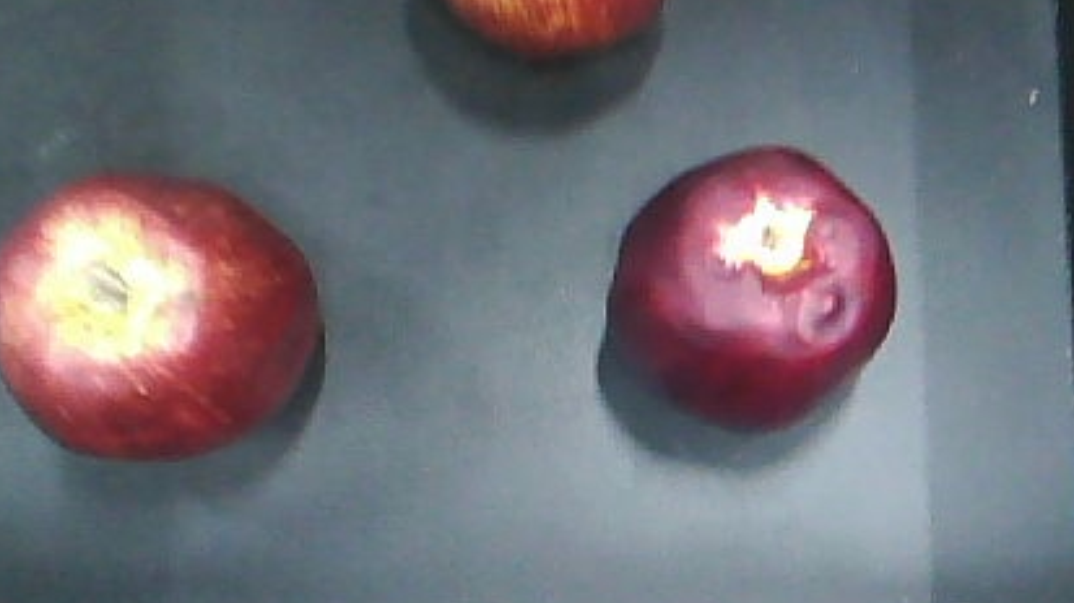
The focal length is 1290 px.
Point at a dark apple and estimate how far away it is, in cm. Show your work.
Position in the image: (157, 320)
Edges: (156, 178), (156, 458)
Span in pixels = 458 - 178 = 280 px
Physical span ~ 6.8 cm
Depth = focal length * physical span / span in pixels = 1290 * 6.8 / 280 = 31.3 cm
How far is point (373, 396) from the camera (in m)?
0.372
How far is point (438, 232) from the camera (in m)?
0.382
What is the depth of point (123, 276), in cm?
29.5
